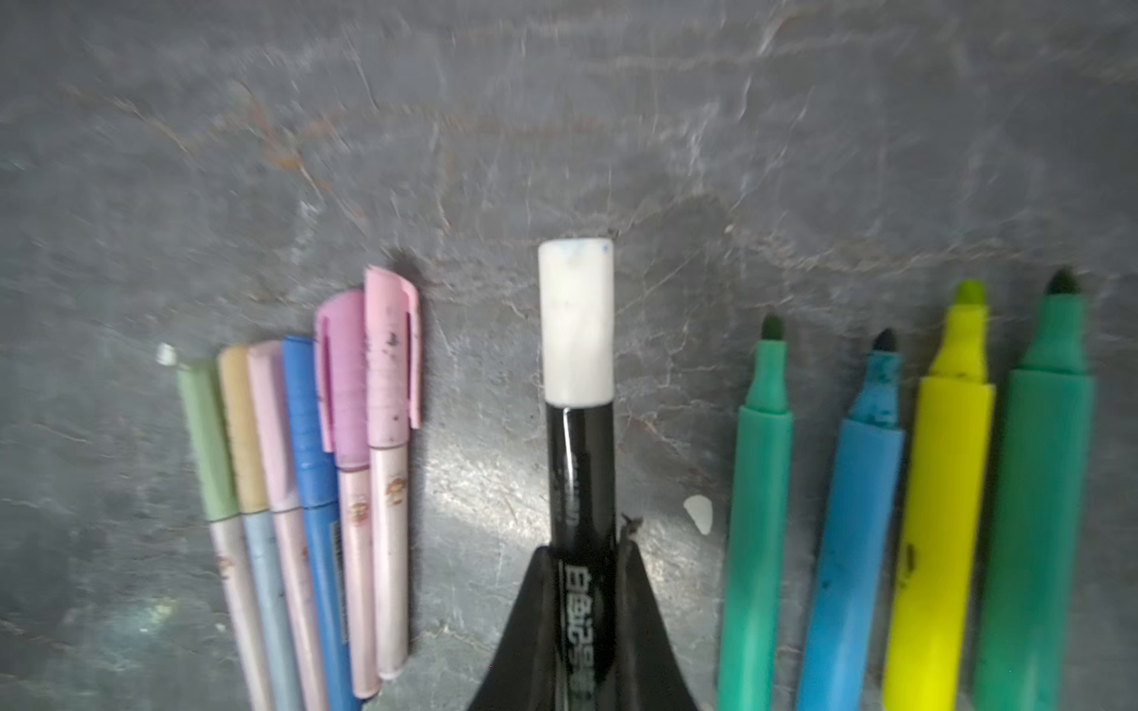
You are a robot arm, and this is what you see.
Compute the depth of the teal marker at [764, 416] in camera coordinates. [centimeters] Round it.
12 cm
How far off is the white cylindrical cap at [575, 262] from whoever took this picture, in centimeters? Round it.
8 cm
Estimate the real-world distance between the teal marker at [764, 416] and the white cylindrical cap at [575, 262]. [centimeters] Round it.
7 cm
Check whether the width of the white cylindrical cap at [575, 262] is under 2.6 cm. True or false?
true
